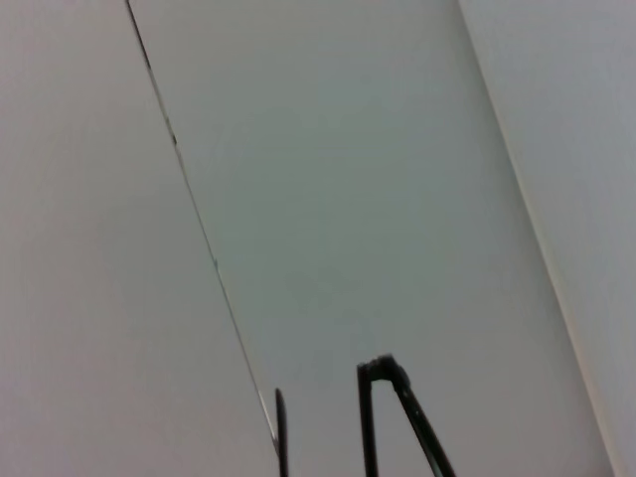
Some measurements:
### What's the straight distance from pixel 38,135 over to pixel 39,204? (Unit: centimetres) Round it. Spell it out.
seven centimetres

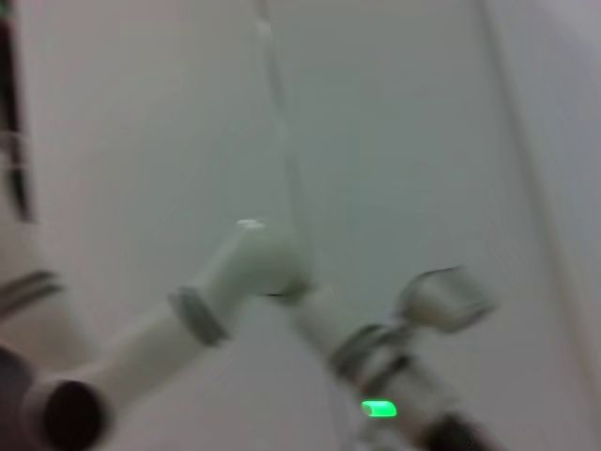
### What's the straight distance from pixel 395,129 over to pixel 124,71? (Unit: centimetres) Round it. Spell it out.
forty centimetres

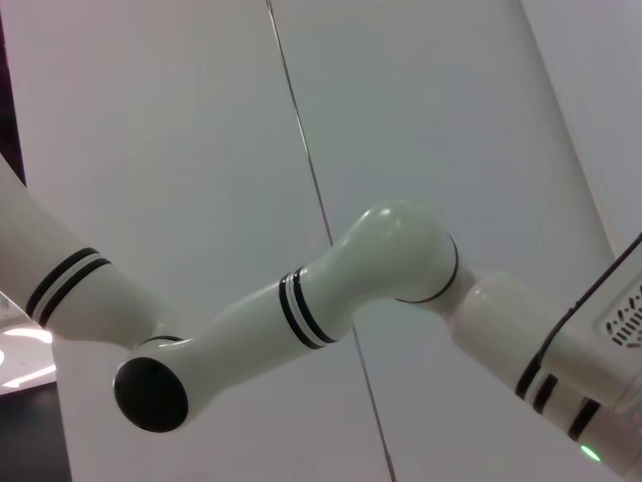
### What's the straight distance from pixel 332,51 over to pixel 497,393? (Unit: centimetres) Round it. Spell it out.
fifty-two centimetres

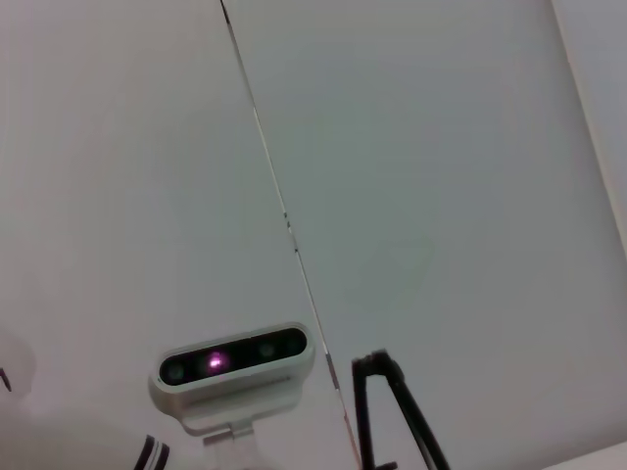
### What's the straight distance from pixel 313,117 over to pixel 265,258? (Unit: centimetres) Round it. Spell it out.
sixteen centimetres

